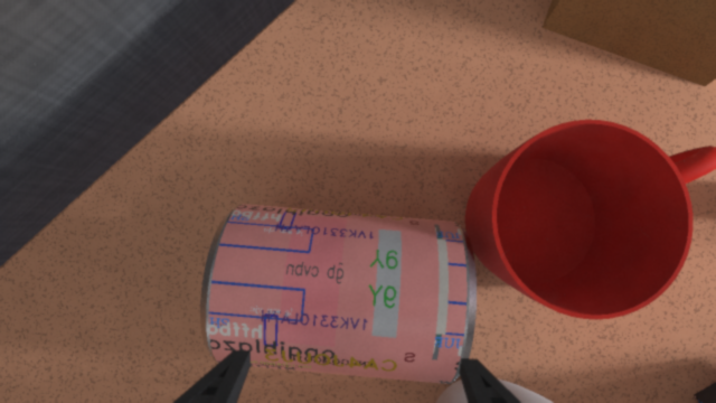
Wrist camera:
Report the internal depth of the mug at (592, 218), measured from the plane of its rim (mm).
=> 62 millimetres
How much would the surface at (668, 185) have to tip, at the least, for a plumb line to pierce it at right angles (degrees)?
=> 88 deg
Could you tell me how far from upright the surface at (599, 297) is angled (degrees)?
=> 3 deg
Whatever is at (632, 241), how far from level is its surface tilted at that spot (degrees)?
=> 86 deg
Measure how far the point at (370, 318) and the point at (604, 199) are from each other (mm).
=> 147 millimetres
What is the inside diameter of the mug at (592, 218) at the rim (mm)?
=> 78 millimetres
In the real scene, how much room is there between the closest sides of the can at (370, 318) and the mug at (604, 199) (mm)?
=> 7 millimetres
